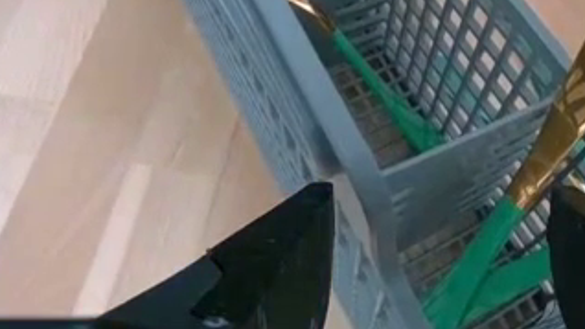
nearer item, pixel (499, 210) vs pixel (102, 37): pixel (499, 210)
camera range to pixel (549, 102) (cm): 18
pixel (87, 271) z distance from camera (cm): 29
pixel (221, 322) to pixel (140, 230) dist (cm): 25
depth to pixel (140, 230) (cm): 30
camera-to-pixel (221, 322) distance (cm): 6
